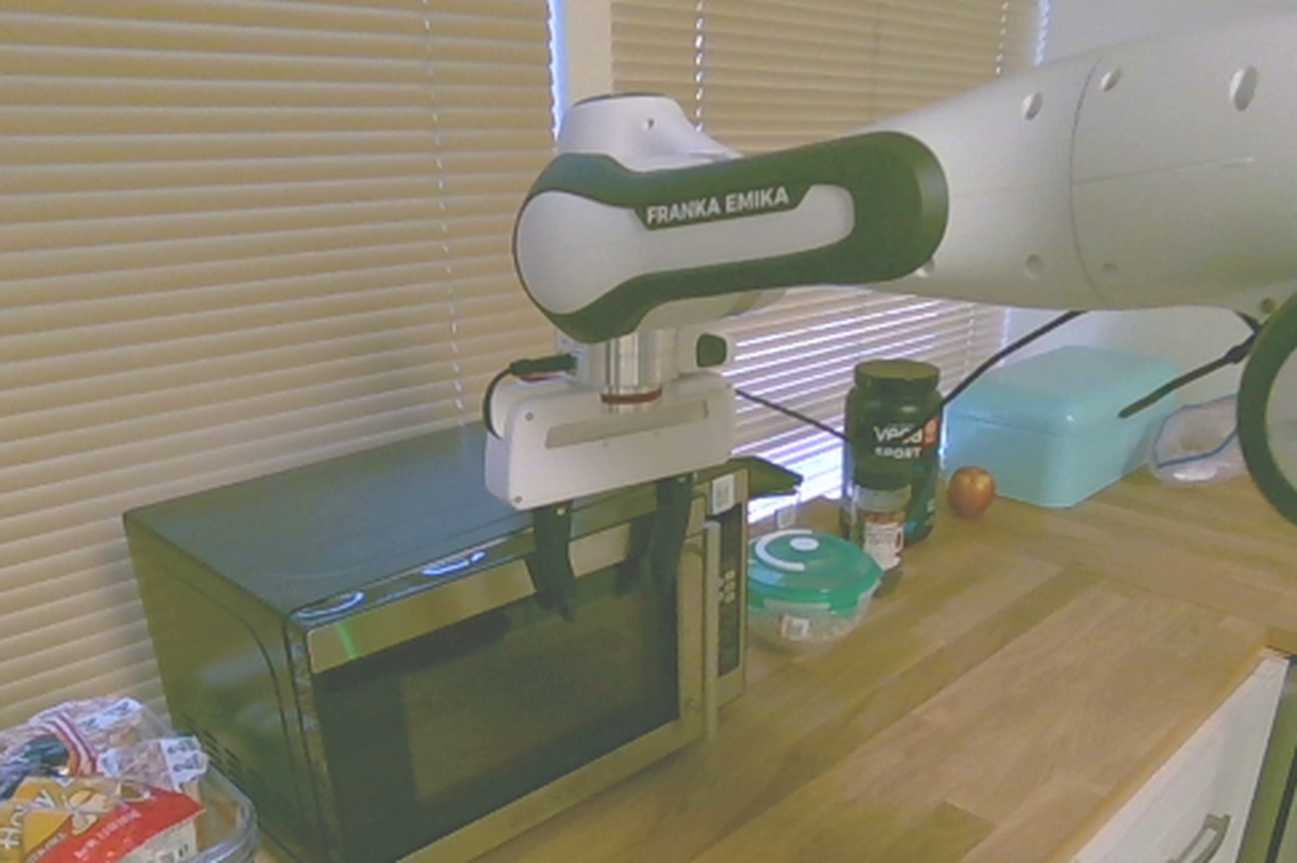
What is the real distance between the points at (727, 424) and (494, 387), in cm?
19.2
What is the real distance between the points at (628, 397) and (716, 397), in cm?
8.6
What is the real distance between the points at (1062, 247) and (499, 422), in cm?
37.2
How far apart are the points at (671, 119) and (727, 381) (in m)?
0.192
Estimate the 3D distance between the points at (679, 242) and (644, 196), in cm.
3.0
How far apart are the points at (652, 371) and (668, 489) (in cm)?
11.6
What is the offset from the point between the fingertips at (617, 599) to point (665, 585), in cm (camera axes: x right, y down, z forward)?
3.7, -1.0, 1.5
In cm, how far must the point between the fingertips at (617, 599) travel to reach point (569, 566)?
6.7
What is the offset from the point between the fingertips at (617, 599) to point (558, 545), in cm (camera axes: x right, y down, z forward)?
-3.8, -3.8, -6.5
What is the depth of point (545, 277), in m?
0.570
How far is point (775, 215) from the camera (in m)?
0.484
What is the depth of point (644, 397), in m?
0.727
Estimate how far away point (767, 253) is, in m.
0.493
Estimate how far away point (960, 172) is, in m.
0.446
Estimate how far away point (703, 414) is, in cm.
78.5
